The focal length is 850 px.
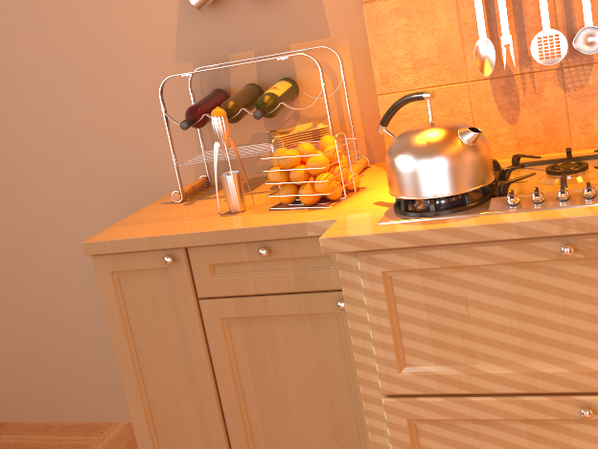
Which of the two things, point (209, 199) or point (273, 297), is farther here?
point (209, 199)

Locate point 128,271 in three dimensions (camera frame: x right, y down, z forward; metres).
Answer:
(-0.46, 0.12, 2.28)

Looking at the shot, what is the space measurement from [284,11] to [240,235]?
2.64 ft

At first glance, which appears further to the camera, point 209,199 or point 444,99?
point 209,199

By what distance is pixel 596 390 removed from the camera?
180 centimetres

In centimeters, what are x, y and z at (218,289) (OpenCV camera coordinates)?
(-21, 17, 221)

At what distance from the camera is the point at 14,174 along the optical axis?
3.05 metres

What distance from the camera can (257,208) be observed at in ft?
7.50

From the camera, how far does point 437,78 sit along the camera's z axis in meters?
2.31

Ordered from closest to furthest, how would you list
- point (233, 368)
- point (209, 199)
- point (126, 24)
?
1. point (233, 368)
2. point (209, 199)
3. point (126, 24)

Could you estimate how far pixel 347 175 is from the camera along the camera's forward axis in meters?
2.21

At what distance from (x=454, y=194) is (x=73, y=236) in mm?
1661

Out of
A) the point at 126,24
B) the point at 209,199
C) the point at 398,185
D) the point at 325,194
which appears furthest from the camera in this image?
the point at 126,24

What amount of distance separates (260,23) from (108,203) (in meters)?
0.85

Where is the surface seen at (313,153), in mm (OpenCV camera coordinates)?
(38, -186, 2207)

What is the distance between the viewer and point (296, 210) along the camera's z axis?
2180mm

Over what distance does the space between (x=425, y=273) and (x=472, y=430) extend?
15.0 inches

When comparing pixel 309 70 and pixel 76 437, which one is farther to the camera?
pixel 76 437

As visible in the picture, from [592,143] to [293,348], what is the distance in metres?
0.95

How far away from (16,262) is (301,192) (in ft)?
4.81

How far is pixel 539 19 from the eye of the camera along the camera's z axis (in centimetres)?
219

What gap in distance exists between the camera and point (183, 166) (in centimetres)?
282

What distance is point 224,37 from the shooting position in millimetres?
2639
